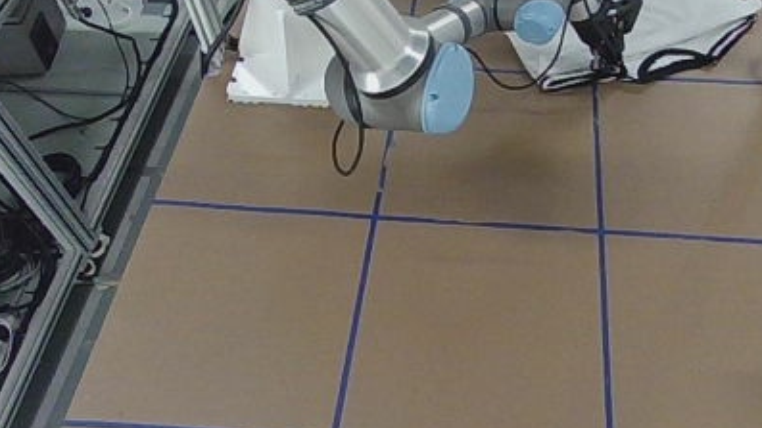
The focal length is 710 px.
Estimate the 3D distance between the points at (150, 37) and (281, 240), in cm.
182.1
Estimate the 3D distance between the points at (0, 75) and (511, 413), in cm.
236.8
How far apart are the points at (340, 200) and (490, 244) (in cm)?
28.3
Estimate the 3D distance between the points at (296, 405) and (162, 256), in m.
0.375
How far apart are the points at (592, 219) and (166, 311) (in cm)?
73.2
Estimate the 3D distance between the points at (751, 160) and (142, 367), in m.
1.117
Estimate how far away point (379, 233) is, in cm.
123.4
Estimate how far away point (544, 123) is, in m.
1.389
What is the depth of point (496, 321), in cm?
113.9
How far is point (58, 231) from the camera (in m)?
2.012
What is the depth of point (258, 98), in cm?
141.2
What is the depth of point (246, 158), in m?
1.338
